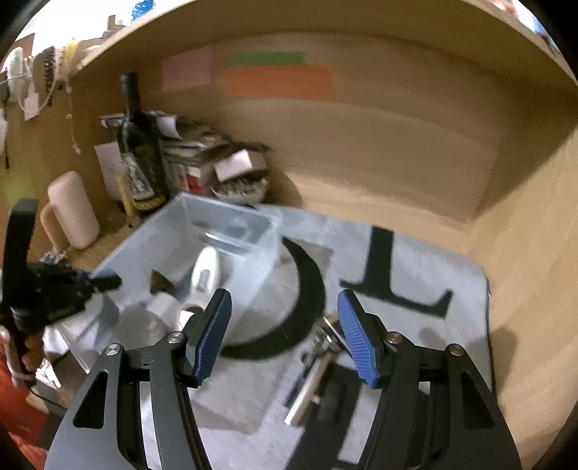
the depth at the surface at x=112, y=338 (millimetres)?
Roughly 199mm

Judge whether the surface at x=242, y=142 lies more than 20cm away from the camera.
Yes

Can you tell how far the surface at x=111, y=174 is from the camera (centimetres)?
Roughly 37.8cm

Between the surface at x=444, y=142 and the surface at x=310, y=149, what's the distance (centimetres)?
Roughly 24.5cm

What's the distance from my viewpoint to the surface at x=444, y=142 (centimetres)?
Roughly 27.6cm

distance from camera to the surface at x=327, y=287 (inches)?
Roughly 11.1in

